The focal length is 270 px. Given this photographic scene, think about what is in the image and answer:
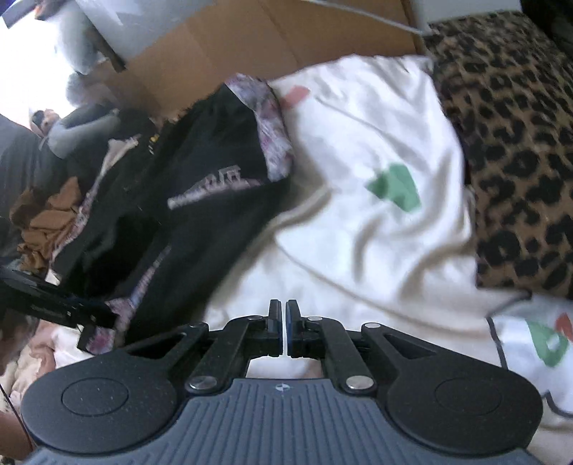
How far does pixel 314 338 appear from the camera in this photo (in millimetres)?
91

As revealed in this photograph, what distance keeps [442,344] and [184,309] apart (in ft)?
0.662

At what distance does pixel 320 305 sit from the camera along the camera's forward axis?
0.178 m

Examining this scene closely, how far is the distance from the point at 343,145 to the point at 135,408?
268 millimetres

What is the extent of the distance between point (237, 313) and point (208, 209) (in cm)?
10.4

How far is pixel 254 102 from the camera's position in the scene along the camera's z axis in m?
0.336

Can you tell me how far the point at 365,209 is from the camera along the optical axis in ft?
0.669

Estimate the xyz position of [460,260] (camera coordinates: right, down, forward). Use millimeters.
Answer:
(113, 13, 147)

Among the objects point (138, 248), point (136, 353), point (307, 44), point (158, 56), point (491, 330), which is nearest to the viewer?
point (136, 353)

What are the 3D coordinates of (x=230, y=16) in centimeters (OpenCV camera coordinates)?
(-10.8, -43.0, 36.5)

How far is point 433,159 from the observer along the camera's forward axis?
19.3 cm

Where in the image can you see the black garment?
[186, 214]

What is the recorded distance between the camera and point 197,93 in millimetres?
593

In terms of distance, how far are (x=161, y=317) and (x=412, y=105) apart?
0.336 metres

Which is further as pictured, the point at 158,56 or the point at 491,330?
the point at 158,56

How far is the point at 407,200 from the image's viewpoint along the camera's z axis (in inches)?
7.45

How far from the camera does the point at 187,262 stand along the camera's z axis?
22.9cm

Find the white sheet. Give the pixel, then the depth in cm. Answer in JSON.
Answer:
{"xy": [376, 250], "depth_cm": 17.8}

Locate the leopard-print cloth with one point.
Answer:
(519, 142)

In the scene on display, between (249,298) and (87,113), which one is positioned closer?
(249,298)
